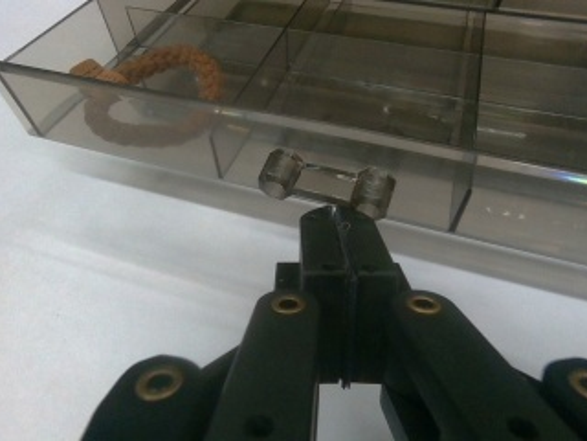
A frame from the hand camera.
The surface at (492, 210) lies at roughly 3.6 inches from the camera.
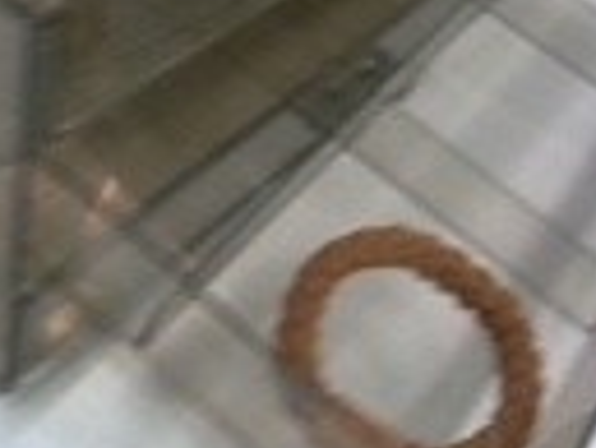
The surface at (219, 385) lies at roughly 6.6 inches from the camera.
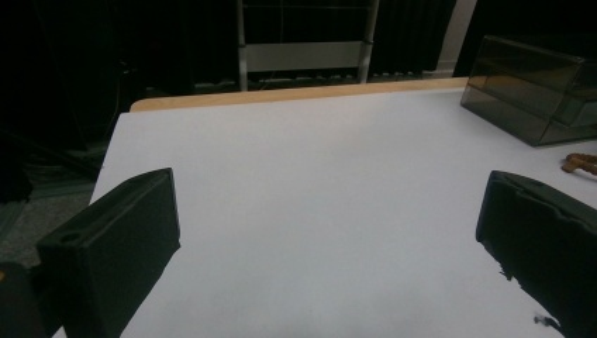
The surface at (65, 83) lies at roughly 42.8 inches from the camera.
